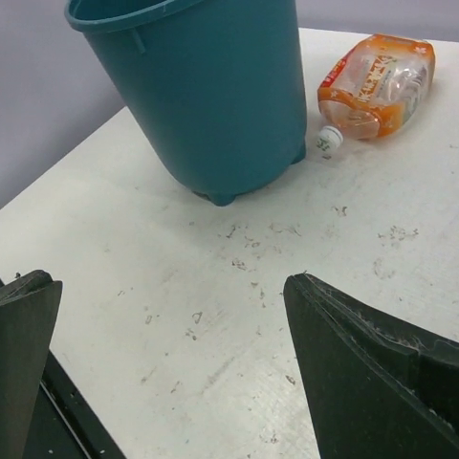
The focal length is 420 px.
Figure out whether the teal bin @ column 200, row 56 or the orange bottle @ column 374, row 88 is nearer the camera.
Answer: teal bin
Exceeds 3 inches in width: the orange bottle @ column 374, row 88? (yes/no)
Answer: Yes
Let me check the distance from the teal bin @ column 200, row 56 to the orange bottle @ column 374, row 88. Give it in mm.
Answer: 271
